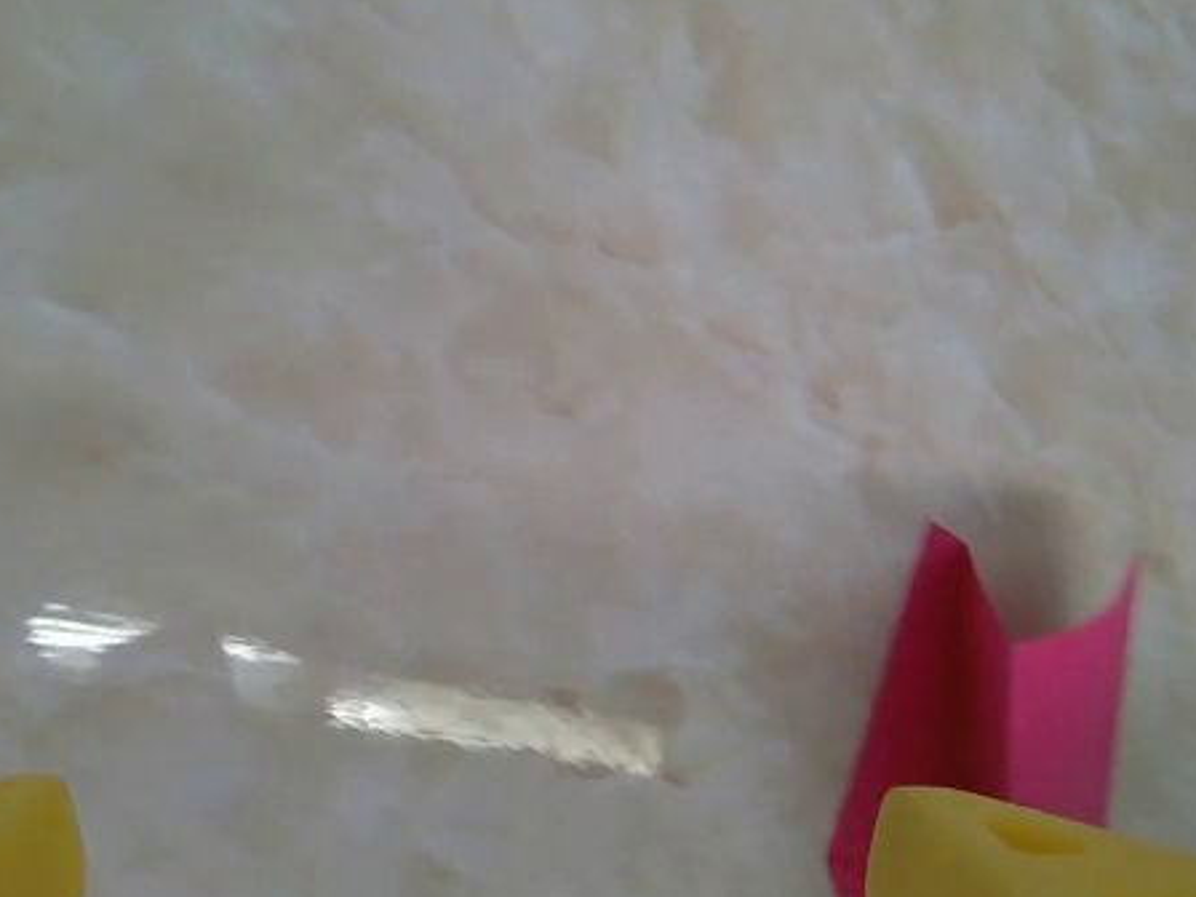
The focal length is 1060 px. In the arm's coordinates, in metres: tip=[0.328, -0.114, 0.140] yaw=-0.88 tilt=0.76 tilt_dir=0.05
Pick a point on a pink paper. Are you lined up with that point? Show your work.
Pink paper: pixel (981, 714)
Going straight down, the gripper lands at: (151, 695)
Offset right in the image ≈ 0.228 m
Offset up in the image ≈ -0.015 m
Image right, in the arm's axes = (cos(yaw), sin(yaw)) = (cos(-0.88), sin(-0.88)) = (0.637, -0.771)
Image up, in the arm's axes = (-sin(yaw), cos(yaw)) = (0.771, 0.637)
Move = offset right × image right + offset up × image up = 0.228 × (0.637, -0.771) + (-0.015) × (0.771, 0.637) = (0.134, -0.185) m
Goal = tip + move = (0.328, -0.114) + (0.134, -0.185) = (0.462, -0.299) m
Distance to move = √(0.134² + (-0.185)²) = 0.228 m
Lined up (within 0.02 m)? 0.228 ≥ 0.02, so no
